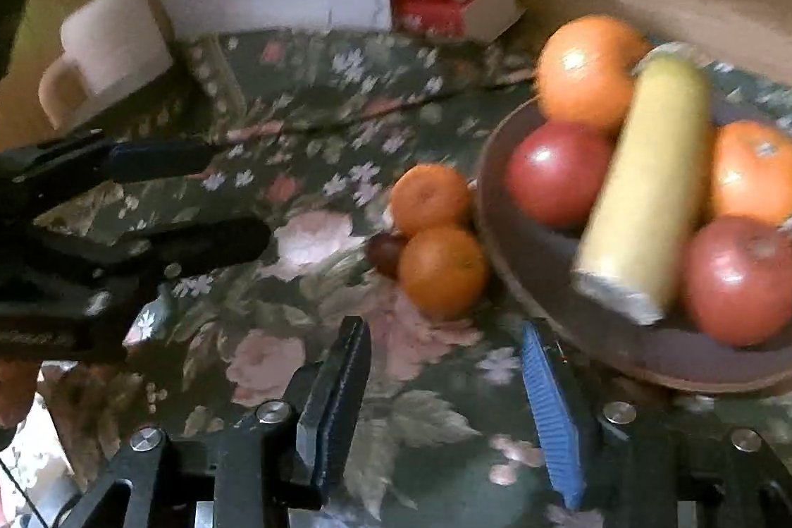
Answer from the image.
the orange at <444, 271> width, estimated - 33 millimeters
